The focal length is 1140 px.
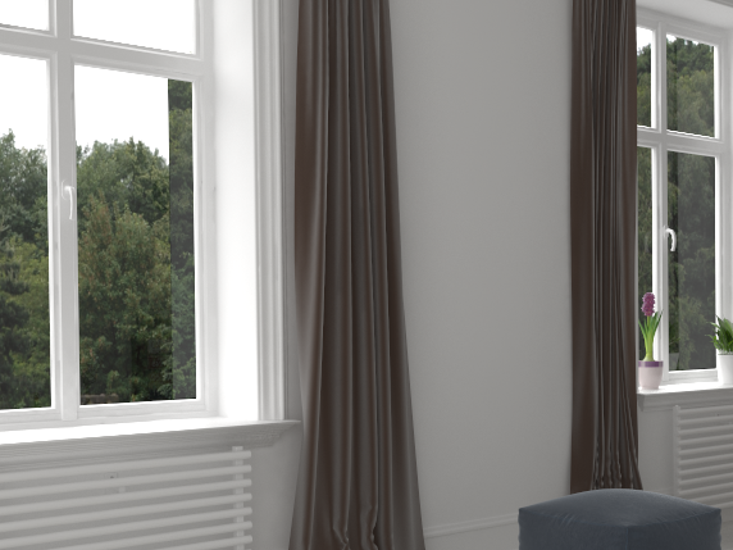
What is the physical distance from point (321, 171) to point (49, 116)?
0.92 m

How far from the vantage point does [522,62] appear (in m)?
4.81

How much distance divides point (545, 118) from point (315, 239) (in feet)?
4.59

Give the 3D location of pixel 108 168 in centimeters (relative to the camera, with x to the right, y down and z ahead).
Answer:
(-89, -37, 409)

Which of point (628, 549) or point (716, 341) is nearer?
point (628, 549)

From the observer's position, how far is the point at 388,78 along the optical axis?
424 centimetres

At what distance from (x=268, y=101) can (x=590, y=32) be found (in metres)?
1.62

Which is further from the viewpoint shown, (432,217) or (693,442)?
(693,442)

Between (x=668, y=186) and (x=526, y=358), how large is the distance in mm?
1676

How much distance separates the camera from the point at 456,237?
4.56 m

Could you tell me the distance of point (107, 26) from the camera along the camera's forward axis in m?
4.12

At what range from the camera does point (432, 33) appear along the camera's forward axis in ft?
14.8

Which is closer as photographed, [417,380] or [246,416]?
[246,416]

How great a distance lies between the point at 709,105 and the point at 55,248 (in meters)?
3.73

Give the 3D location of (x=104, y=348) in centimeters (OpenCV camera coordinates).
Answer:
(-91, 26, 406)

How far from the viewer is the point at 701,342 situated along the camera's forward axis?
19.8 ft

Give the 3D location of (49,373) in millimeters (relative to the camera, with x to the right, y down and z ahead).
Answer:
(-1064, 336, 3939)

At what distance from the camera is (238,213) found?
4.15 meters

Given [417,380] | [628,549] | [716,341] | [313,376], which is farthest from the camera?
[716,341]

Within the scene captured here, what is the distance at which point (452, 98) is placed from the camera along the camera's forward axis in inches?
180

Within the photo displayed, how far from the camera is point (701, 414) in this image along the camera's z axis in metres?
5.45

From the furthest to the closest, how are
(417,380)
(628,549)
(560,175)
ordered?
(560,175) > (417,380) > (628,549)

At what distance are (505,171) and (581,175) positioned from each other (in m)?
0.40
